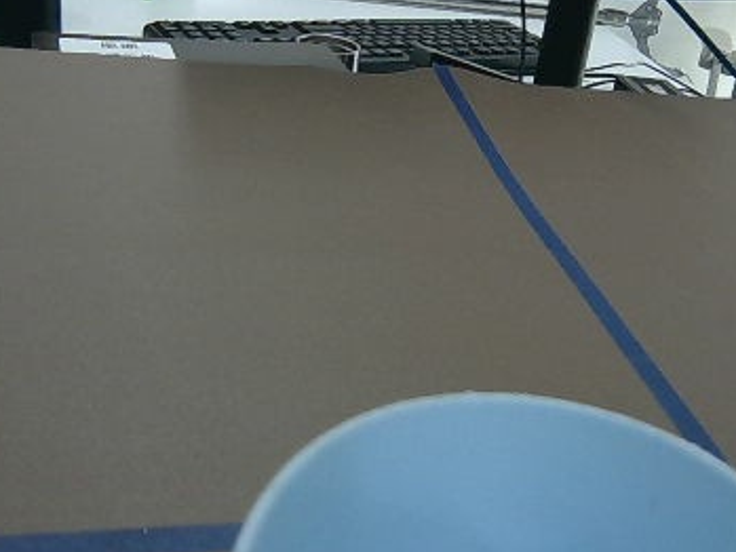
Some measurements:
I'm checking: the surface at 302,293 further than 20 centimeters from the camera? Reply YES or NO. YES.
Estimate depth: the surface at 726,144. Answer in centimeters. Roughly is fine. 59 centimeters.
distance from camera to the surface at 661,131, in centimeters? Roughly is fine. 60 centimeters.
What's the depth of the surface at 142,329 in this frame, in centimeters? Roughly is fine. 34 centimeters.
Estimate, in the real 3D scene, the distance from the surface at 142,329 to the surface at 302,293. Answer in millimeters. 64 millimeters.
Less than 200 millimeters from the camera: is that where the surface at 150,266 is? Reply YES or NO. NO.
